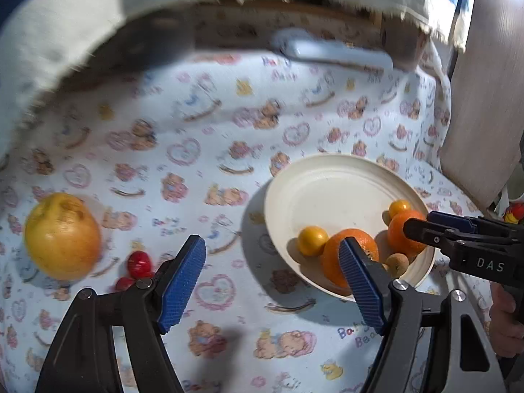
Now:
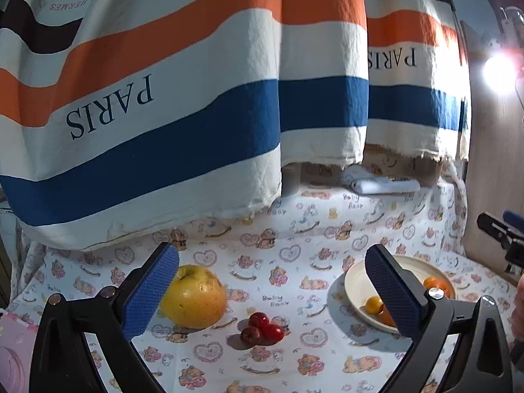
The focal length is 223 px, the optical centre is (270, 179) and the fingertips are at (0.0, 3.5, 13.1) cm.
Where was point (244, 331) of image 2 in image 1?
[119, 283]
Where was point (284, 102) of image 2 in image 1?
out of view
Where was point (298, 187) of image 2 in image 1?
[189, 51]
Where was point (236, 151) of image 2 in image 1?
out of view
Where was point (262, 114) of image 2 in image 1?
out of view
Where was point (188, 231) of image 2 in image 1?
[46, 146]
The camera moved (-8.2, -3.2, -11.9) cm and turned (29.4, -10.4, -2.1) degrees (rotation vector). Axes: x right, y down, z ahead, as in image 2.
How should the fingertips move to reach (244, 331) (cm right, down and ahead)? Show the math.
In image 1: (119, 283)
Lens distortion: too large to triangulate
Estimated depth ≈ 21.8 cm
Right of the camera ≈ -3.0 cm
Down from the camera ≈ 17.9 cm
Offset = (right, down, depth) - fingertips = (-3.0, 17.9, 21.8) - (0.0, 3.5, 13.1) = (-3.0, 14.4, 8.7) cm
Would closing now pinch that exact spot? no
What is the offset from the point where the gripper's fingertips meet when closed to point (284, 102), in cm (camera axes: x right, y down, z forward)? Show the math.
In image 1: out of view, so can't triangulate
Estimated depth ≈ 26.4 cm
Right of the camera ≈ 1.7 cm
Down from the camera ≈ -9.6 cm
Offset = (right, down, depth) - fingertips = (1.7, -9.6, 26.4) - (0.0, 3.5, 13.1) = (1.7, -13.1, 13.3) cm
Would closing now pinch that exact spot? no
